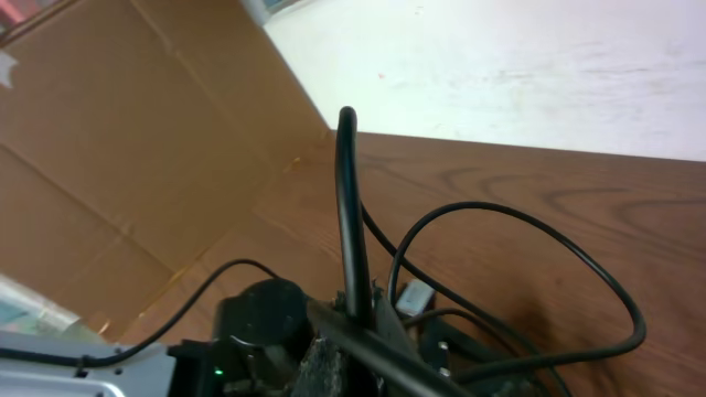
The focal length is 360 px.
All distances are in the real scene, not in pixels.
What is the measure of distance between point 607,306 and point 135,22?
973 millimetres

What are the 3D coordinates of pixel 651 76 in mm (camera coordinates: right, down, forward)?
(361, -144, 423)

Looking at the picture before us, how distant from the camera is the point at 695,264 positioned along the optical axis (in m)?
0.379

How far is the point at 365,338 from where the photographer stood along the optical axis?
72mm

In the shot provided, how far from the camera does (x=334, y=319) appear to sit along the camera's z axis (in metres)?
0.080

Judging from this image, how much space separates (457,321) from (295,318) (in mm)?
305

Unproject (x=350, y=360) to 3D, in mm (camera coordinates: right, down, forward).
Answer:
(0, 31, 67)

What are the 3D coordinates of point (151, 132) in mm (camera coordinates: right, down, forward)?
(-460, -148, 826)

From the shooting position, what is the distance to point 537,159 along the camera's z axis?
597mm

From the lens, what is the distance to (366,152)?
899 mm

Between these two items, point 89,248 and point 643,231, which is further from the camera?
point 89,248

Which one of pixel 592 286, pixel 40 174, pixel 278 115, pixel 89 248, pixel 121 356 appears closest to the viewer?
pixel 121 356

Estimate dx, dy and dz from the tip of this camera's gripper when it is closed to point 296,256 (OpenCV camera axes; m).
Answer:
(-0.111, 0.089, 0.649)

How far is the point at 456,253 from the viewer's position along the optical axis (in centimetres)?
54.6

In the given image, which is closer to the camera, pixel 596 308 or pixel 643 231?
pixel 596 308

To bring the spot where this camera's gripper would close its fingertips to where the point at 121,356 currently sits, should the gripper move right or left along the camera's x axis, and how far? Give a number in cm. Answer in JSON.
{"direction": "left", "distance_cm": 16.5}

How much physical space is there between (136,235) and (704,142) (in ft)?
3.439

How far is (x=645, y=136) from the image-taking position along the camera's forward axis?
477 millimetres

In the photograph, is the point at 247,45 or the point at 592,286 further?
the point at 247,45

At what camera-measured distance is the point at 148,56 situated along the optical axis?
792mm

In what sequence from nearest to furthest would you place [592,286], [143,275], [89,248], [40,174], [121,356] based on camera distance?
[121,356]
[592,286]
[40,174]
[89,248]
[143,275]

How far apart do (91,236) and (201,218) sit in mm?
240

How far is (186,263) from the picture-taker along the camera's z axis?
939mm

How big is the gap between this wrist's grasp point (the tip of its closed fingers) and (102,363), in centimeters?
24.6

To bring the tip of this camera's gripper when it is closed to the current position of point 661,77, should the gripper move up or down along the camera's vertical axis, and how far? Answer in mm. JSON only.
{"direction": "up", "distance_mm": 175}

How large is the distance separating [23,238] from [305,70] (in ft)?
2.407

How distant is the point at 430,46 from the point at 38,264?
91.2 cm
